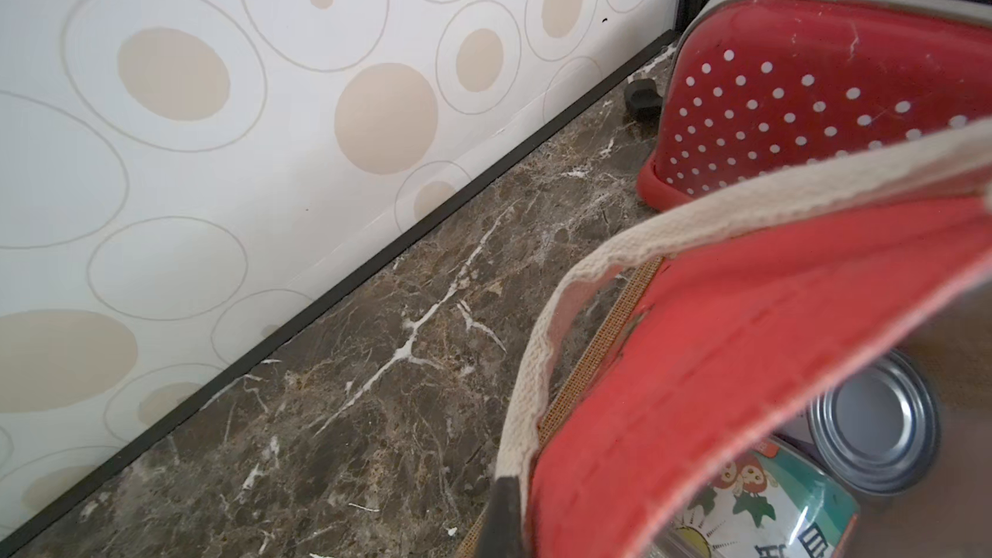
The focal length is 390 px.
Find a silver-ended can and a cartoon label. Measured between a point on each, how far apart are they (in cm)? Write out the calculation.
Silver-ended can: pixel (875, 418), depth ≈ 22.0 cm
Cartoon label: pixel (766, 522), depth ≈ 20.9 cm
Difference in the image plane ≈ 8.4 cm
Depth difference = 22.0 - 20.9 = 1.1 cm
Total distance = √(difference in the image plane² + depth difference²) = √(8.4² + 1.1²) = 8.5 cm
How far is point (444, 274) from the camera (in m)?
0.408
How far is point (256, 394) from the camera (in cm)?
37.9
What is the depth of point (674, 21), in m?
0.555
